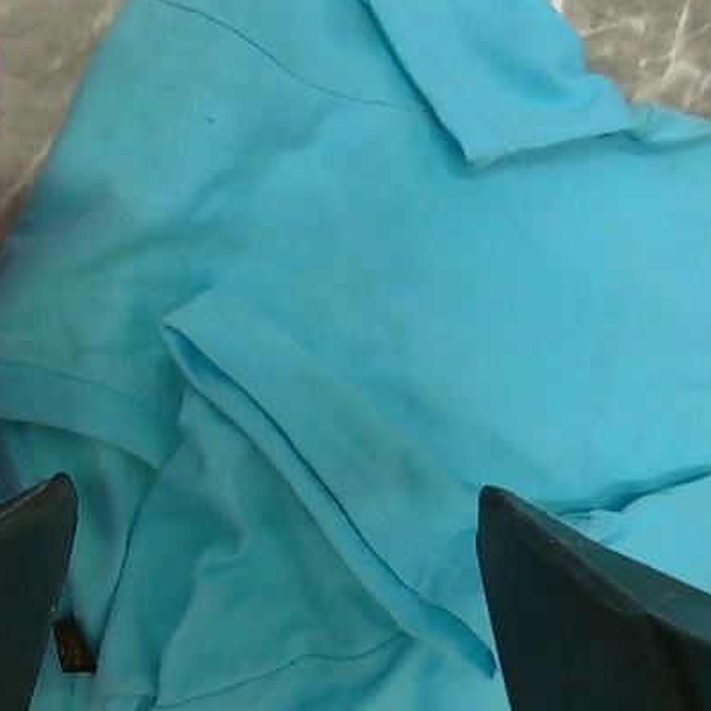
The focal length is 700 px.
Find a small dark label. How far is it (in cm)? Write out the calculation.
Pixel: (77, 656)
Endpoints: (67, 618), (80, 672)
Span in the image = sqrt((80 - 67)^2 + (672 - 618)^2) = 56 px
Real span: about 1.7 cm
Depth = focal length * real span / span in the image = 700 * 1.7 / 56 = 21.2 cm
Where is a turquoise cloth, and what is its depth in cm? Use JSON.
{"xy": [353, 261], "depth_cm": 24.3}
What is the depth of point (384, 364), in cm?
25.1
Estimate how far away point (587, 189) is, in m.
0.272
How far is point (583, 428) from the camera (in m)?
0.282
